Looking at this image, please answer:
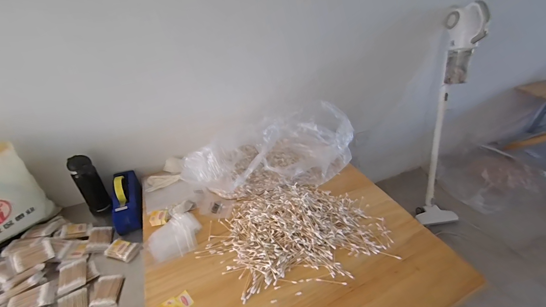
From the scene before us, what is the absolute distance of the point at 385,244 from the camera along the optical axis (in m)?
0.679

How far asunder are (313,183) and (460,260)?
45.8 cm

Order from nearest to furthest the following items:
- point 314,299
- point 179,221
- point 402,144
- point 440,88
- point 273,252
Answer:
1. point 314,299
2. point 273,252
3. point 179,221
4. point 440,88
5. point 402,144

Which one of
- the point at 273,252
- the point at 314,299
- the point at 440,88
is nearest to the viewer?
the point at 314,299

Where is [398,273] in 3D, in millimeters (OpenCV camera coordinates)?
(319, 304, 614)

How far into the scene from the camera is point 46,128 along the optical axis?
76.5 cm

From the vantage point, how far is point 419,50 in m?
1.089

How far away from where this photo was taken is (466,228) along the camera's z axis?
1.288 m

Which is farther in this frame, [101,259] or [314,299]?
[101,259]

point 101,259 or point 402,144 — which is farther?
point 402,144

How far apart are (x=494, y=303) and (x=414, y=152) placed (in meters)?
0.737

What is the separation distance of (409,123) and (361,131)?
25.4 cm

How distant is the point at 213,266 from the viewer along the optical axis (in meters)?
0.624

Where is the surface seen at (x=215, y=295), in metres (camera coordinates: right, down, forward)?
(-0.135, 0.334, 0.566)

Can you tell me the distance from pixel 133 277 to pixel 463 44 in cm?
143.9

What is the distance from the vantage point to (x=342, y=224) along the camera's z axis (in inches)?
28.11

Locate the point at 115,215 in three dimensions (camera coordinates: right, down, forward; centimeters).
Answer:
(-47.6, 18.7, 73.2)

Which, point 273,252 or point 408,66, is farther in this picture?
point 408,66

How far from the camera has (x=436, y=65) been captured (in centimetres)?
109.6

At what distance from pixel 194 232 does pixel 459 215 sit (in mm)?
1412

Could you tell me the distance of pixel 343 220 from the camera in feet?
2.368

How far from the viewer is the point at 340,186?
36.59 inches

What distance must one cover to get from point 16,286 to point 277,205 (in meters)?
0.662
